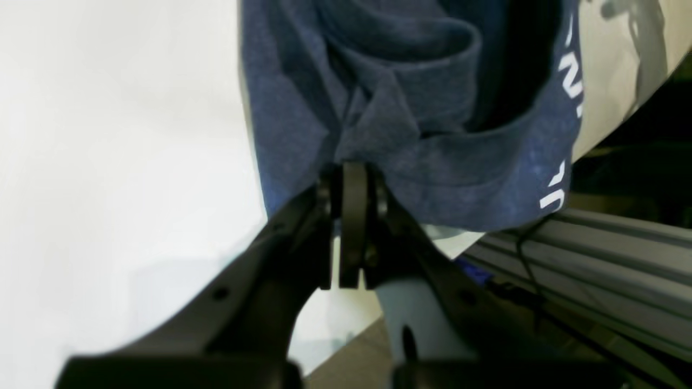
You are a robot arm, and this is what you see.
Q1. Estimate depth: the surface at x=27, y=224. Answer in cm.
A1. Maybe 13.8 cm.

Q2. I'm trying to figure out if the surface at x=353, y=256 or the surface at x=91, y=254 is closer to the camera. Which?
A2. Going with the surface at x=353, y=256.

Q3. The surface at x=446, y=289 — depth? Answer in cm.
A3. 6.5 cm.

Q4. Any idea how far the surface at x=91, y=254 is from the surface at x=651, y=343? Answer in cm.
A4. It comes to 35.4 cm.

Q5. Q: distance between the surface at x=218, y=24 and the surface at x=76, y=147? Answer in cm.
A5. I'd say 9.2 cm.

